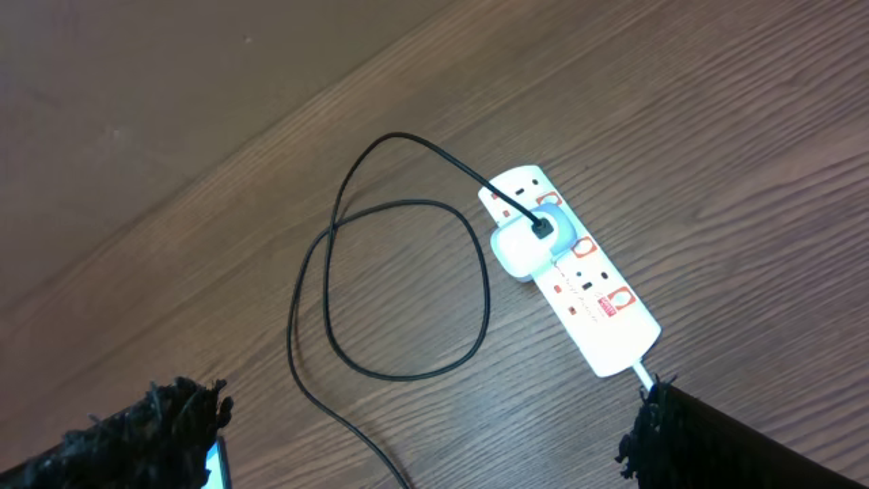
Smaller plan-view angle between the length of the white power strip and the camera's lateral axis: 62°
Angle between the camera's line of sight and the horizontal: 65°
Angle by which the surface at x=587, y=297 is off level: 3°
